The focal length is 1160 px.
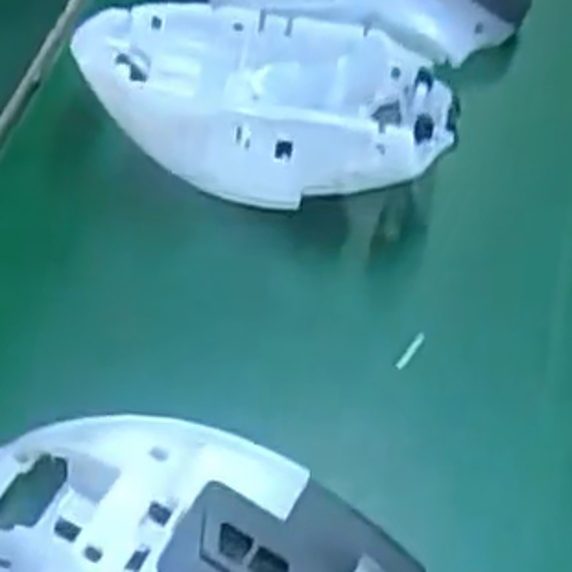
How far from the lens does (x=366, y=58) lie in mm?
378

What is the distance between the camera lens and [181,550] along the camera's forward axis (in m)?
0.250

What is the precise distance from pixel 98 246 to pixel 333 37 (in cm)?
10.3

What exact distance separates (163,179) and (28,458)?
10.8 centimetres

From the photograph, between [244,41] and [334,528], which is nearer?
[334,528]

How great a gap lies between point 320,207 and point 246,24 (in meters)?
0.070

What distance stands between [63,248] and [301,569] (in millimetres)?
149

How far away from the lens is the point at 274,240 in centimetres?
35.7

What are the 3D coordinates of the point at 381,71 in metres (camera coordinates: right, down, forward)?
(0.030, -0.069, 0.372)

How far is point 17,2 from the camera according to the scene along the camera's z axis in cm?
41.2

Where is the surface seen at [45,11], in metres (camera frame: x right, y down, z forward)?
(-0.087, -0.099, 0.409)

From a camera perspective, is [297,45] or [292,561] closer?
[292,561]

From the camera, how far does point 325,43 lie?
37.8 cm

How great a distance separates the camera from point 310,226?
35.5 cm

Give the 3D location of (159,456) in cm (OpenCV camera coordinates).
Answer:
(-2.9, 3.9, 26.9)

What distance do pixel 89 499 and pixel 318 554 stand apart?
54 mm

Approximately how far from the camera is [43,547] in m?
0.255

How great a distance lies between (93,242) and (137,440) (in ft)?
0.351

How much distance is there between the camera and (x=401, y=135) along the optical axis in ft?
1.082

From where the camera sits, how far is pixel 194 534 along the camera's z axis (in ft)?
0.829
